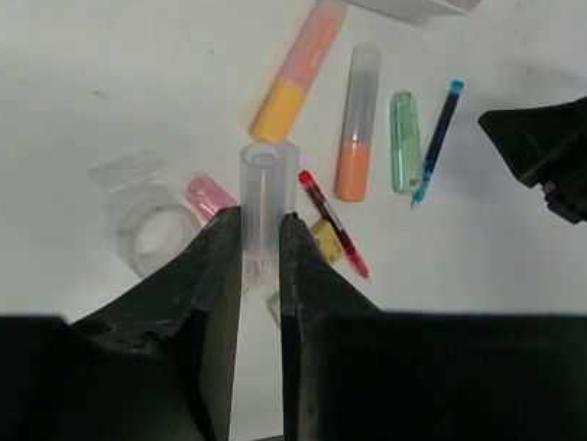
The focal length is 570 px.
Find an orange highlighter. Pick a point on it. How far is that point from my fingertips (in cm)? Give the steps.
Where the fingertips would meet: at (260, 226), depth: about 14.9 cm
Orange highlighter: at (365, 60), depth: about 42.4 cm
Forward = object depth - fingertip depth = 42.4 - 14.9 = 27.5 cm
Right of the fingertips: about 6.7 cm
Down from the fingertips: about -9.3 cm
Distance = sqrt(forward^2 + right^2 + down^2) = sqrt(27.5^2 + 6.7^2 + (-9.3)^2) = 29.8 cm
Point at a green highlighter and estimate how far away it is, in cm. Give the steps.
Position in the image: (404, 114)
Edge pixels: (406, 91), (406, 194)
Size in the image = 194 - 91 = 103 px
True size: about 8.4 cm
Distance from the camera = focal length * true size / size in the image = 570 * 8.4 / 103 = 46.5 cm
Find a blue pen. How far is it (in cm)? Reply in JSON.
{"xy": [454, 91], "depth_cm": 49.8}
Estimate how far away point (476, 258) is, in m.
0.559
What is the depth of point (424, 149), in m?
0.493
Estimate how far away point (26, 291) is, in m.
0.322
